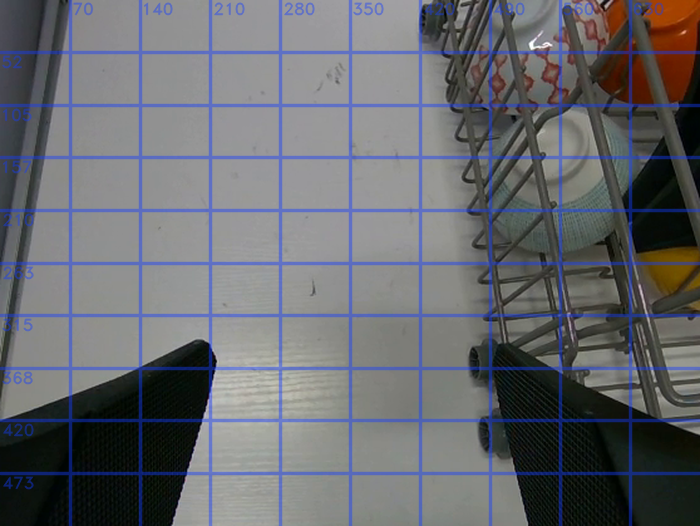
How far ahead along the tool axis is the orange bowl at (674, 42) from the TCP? 0.303 m
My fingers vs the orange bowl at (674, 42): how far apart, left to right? 0.232 m to the right
